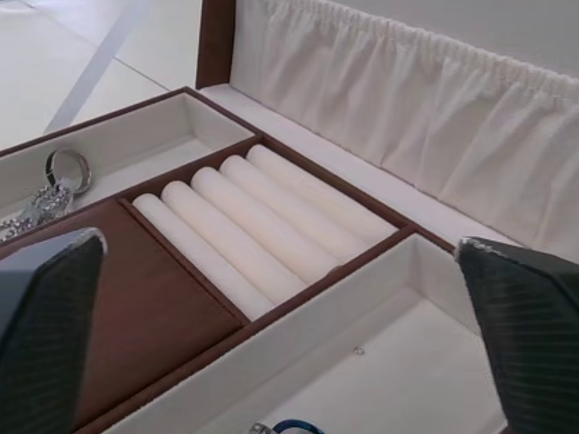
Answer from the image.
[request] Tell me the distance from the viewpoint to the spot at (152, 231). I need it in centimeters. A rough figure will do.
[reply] 19cm
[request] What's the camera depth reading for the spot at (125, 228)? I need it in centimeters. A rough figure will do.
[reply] 19cm
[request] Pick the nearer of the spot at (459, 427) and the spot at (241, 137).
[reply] the spot at (459, 427)
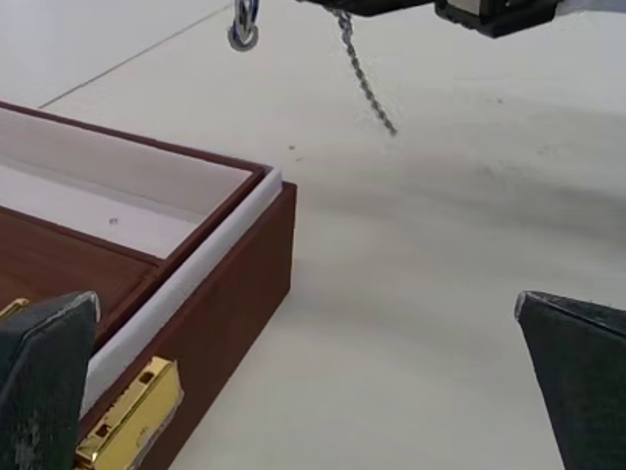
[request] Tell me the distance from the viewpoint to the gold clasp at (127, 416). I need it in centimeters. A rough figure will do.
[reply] 14cm
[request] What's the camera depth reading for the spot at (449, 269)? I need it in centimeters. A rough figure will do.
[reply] 27cm
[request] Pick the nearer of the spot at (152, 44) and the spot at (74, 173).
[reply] the spot at (74, 173)
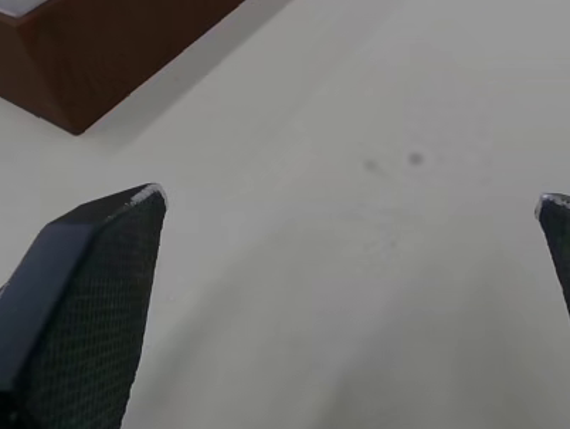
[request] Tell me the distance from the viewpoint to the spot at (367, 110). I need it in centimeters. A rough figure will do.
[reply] 20cm
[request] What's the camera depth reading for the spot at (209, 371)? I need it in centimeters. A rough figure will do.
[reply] 14cm
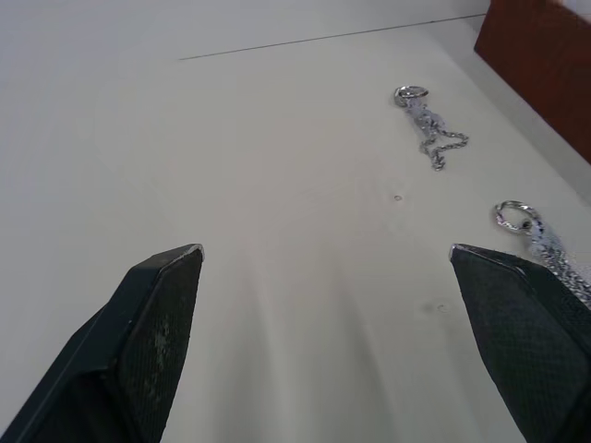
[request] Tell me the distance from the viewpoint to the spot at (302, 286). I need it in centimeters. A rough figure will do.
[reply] 15cm
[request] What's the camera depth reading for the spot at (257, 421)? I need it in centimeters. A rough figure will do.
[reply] 12cm
